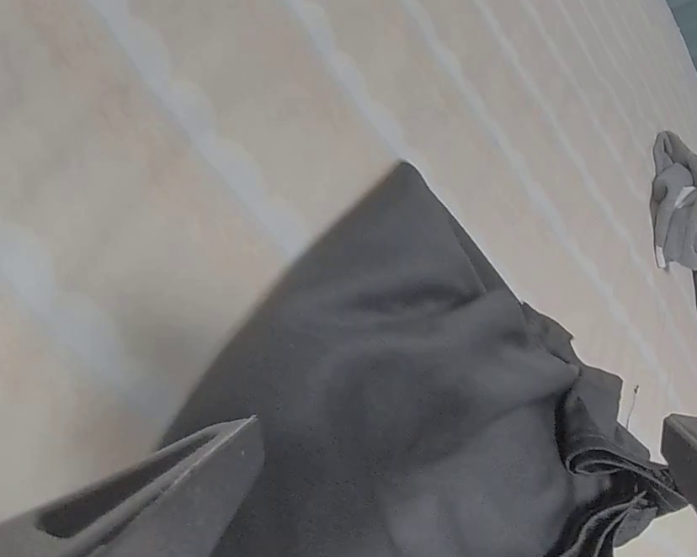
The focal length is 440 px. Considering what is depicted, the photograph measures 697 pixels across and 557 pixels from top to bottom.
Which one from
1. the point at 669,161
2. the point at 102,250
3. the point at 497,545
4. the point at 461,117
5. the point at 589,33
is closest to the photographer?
the point at 102,250

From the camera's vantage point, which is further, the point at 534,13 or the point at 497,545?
the point at 534,13

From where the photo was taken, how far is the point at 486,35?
0.264 metres

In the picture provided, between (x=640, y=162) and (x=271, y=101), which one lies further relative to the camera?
(x=640, y=162)

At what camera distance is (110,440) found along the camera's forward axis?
0.133 m

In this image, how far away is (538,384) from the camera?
0.690 ft

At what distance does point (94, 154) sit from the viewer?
138mm

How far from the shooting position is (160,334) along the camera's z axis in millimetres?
147

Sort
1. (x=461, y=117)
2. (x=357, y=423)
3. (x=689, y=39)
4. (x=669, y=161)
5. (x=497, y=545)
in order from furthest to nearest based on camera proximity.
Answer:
(x=689, y=39)
(x=669, y=161)
(x=461, y=117)
(x=497, y=545)
(x=357, y=423)

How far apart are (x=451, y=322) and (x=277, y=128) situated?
112 mm

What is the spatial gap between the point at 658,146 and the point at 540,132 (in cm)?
32.0

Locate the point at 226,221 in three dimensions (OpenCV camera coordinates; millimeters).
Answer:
(-45, -20, 163)

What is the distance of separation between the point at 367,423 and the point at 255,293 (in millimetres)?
65

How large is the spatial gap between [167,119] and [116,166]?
0.026 m

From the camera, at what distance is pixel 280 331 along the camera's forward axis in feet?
0.517

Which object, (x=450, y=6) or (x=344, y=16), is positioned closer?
(x=344, y=16)

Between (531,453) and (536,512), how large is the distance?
3.4cm

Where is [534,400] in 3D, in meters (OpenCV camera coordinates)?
(0.096, 0.068, 0.218)

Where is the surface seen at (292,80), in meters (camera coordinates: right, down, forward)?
(-0.027, -0.085, 0.181)

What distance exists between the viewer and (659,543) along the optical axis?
35.0 centimetres

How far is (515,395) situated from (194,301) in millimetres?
150

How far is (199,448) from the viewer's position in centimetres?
9.2

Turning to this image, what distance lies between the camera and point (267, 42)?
0.175 metres
